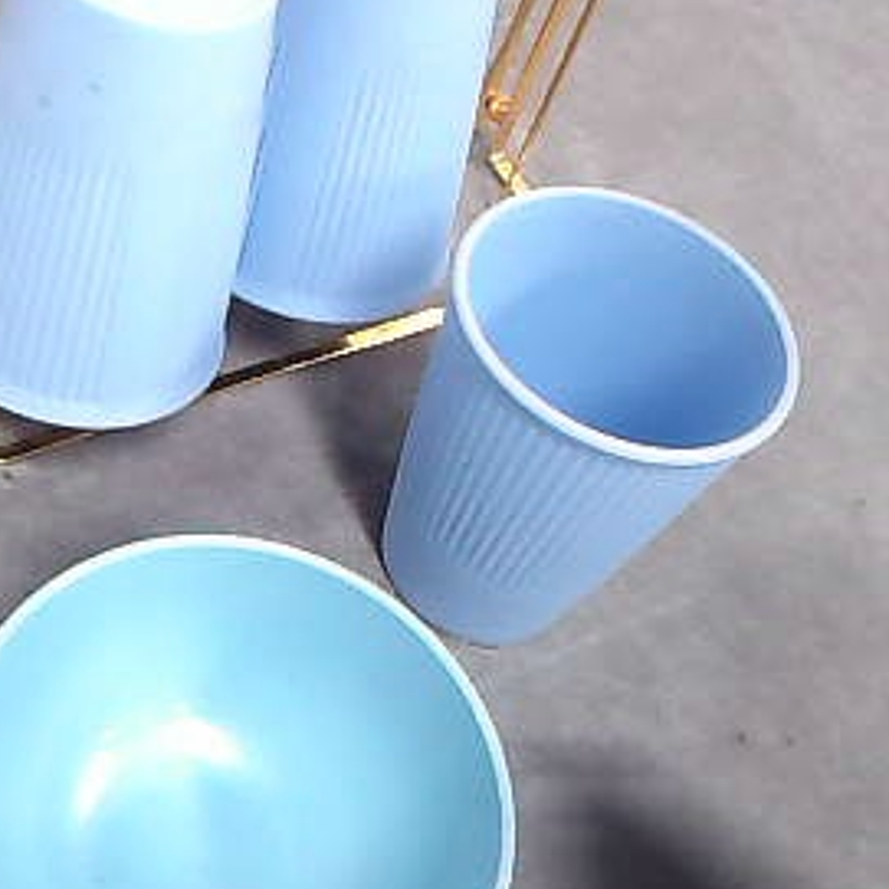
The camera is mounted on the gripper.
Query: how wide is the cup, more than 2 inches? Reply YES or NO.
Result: YES.
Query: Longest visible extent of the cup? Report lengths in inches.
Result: It's 4.7 inches long.
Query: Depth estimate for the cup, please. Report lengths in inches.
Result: Its depth is about 12.7 inches.
